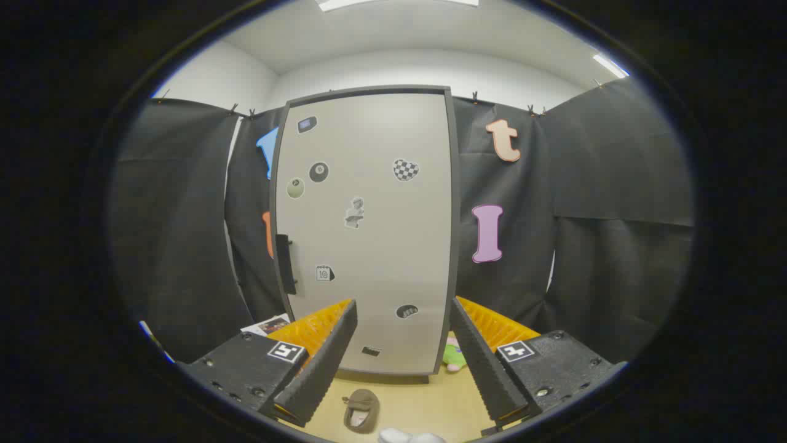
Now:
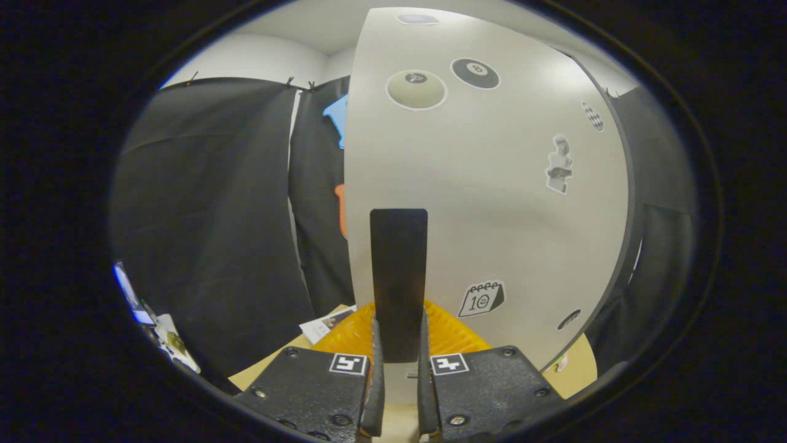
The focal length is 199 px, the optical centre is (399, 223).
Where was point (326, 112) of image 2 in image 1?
[259, 143]
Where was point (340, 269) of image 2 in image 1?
[268, 283]
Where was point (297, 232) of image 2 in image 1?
[233, 251]
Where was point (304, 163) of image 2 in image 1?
[238, 190]
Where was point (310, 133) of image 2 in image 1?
[244, 162]
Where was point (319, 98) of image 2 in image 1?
[255, 128]
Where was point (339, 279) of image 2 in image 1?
[268, 292]
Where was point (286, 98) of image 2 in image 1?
[229, 125]
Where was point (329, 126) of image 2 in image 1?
[260, 157]
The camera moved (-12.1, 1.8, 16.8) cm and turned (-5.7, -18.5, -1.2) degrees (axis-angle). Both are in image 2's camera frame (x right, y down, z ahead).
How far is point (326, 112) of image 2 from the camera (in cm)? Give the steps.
Match in image 1: (259, 143)
Lens distortion: too large to triangulate
Estimated depth: about 79.3 cm
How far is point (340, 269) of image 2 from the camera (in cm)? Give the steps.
Match in image 1: (268, 283)
Lens distortion: too large to triangulate
Estimated depth: about 84.0 cm
